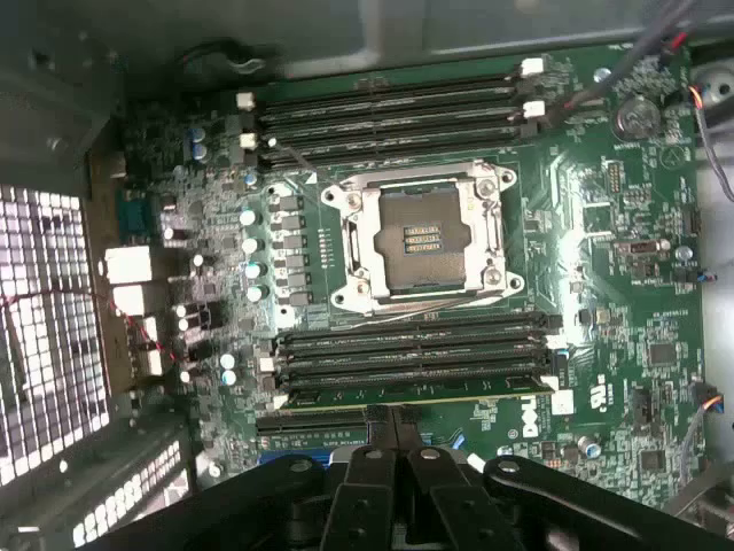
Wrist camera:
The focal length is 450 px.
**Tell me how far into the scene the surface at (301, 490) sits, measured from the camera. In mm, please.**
~93 millimetres.

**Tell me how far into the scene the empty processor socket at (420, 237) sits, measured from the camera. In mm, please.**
~241 millimetres.

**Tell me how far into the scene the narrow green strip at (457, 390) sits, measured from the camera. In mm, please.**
~244 millimetres.

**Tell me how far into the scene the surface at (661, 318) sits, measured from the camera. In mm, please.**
~235 millimetres.

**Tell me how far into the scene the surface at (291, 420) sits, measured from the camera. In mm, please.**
~254 millimetres.

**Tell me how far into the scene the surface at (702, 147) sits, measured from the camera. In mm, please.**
~226 millimetres.

